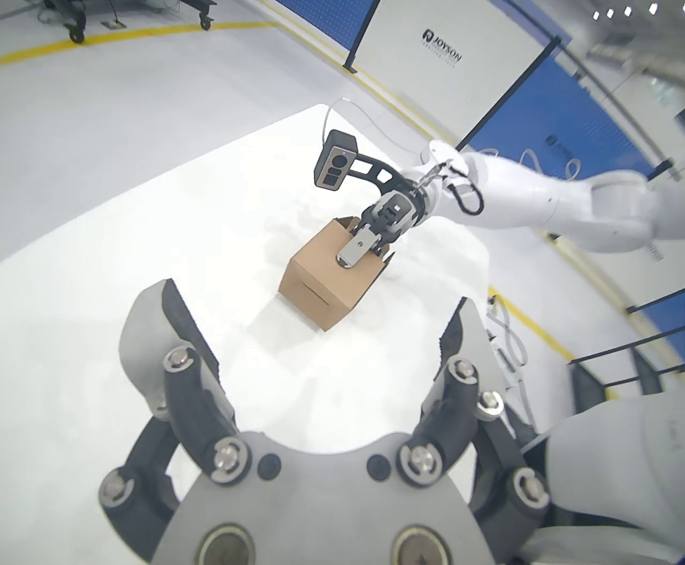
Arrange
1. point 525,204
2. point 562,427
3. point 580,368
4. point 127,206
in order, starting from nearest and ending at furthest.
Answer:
point 127,206 < point 525,204 < point 562,427 < point 580,368

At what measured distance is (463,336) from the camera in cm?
9.7

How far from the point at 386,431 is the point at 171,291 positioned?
0.316m

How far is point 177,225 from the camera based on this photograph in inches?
12.36

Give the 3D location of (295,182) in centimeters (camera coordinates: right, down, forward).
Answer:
(-5.7, -18.6, 45.2)

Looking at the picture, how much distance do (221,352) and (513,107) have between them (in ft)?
10.177

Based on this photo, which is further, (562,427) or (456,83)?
(456,83)

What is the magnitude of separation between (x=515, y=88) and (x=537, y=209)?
2.714 metres

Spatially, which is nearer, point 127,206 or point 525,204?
point 127,206

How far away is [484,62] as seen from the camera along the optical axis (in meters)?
2.047

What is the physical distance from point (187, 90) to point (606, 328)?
12.699 feet

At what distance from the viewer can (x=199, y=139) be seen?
4.057 ft

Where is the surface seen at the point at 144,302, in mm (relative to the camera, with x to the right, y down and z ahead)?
(-65, 5, 88)

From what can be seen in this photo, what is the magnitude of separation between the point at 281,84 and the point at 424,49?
4.700 ft

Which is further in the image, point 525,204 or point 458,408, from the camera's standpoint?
point 525,204

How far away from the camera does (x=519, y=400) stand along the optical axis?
137.7 cm

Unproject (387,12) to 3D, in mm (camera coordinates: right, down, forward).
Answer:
(548, -2479, 2136)

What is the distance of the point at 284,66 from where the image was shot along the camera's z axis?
2.011 m

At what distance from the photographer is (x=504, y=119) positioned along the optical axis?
226.1 centimetres

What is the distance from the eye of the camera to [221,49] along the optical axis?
68.40 inches

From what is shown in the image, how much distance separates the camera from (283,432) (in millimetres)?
263

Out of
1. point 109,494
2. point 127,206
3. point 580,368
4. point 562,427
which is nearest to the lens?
point 109,494

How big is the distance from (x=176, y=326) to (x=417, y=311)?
0.421m
